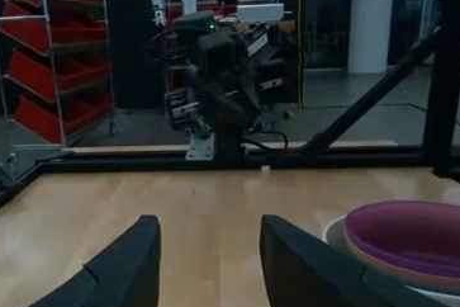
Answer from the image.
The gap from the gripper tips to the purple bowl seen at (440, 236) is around 30 cm.
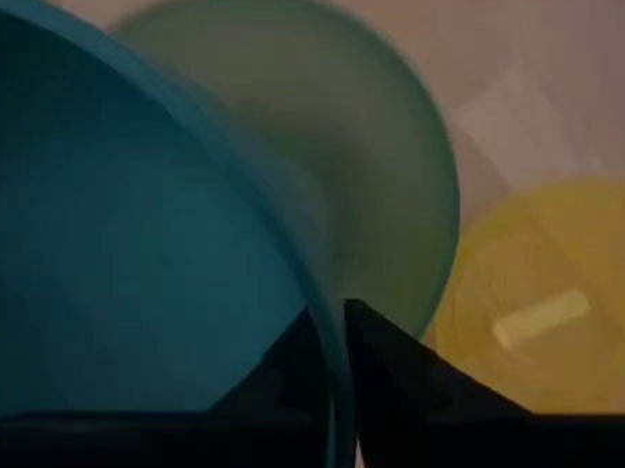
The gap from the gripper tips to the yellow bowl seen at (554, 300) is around 16 cm.
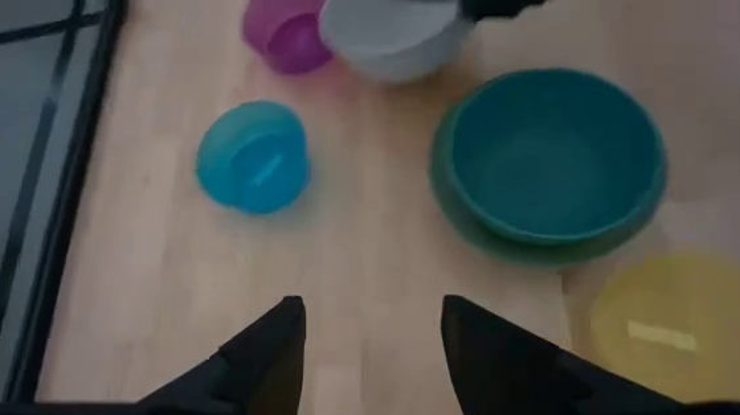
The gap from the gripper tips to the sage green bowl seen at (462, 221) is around 24 cm.
